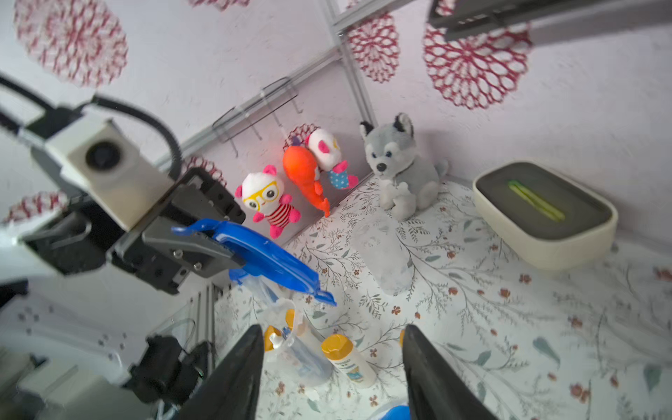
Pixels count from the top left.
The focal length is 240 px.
From the camera, how far is the spot at pixel (162, 65)? A rough figure will do.
Answer: Roughly 56 cm from the viewpoint.
How far does the spot at pixel (326, 174) lie from the point of view of this shot? A rough figure will do.
Answer: 77 cm.
If I'm looking through this camera, how far away is the spot at pixel (549, 261)? A rough figure will do.
Answer: Roughly 35 cm.
depth from camera for the spot at pixel (187, 262)
A rough figure will do.
Answer: 18 cm from the camera.
Is the spot at pixel (531, 364) or the spot at pixel (313, 313) the nearer one?
Answer: Pretty sure it's the spot at pixel (531, 364).
How far off is the spot at pixel (446, 237) from the spot at pixel (549, 261)? A rough figure will do.
Answer: Best guess: 17 cm.
Does the spot at pixel (446, 237) fall at a range of less than 20 cm from the camera? Reply YES or NO.
Answer: NO.
